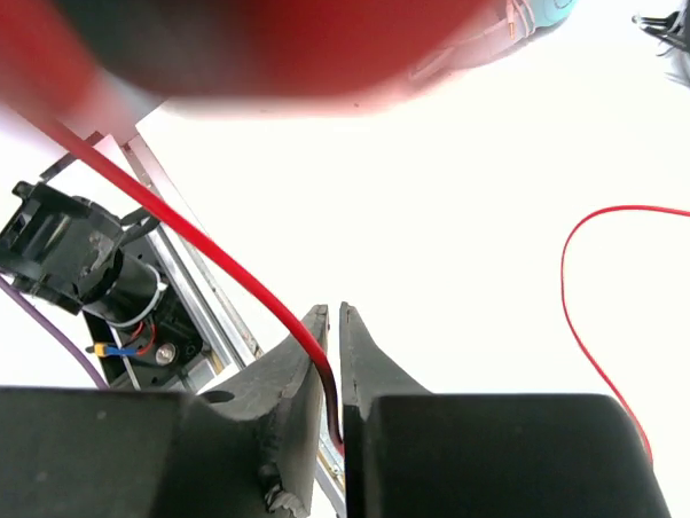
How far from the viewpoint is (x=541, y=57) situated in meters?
0.431

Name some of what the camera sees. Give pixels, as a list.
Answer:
- thin red cable [203,246]

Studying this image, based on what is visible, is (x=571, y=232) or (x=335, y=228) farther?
(x=335, y=228)

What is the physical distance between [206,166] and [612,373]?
445mm

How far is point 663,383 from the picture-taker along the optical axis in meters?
0.271

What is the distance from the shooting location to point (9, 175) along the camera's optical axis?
23.38 inches

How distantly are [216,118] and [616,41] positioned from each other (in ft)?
1.435

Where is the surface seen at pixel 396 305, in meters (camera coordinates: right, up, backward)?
(0.041, -0.037, -0.357)

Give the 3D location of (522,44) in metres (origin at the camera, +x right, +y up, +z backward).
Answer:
(0.178, 0.216, -0.448)

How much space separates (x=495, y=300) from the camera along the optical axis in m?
0.332

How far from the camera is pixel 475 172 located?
393 millimetres

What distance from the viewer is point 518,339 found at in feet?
1.025

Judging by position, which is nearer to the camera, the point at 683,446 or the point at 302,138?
the point at 683,446

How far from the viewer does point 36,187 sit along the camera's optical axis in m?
0.318

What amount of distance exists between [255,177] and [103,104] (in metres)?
0.284

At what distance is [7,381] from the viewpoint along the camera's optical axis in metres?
0.461

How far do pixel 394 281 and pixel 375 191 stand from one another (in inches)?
3.80

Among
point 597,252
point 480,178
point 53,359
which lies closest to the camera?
point 597,252
